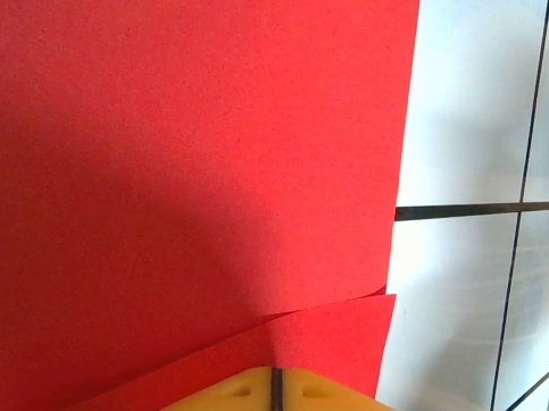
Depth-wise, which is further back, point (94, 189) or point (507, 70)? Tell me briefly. Point (507, 70) is further.
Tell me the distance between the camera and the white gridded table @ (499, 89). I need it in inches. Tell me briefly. About 6.2 in.
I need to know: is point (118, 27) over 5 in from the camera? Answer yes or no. no
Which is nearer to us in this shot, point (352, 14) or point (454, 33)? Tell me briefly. Point (352, 14) is closer to the camera.
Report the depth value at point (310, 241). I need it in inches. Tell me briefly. Estimated at 3.9 in.
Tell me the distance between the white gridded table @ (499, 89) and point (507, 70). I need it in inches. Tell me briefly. roughly 0.4 in
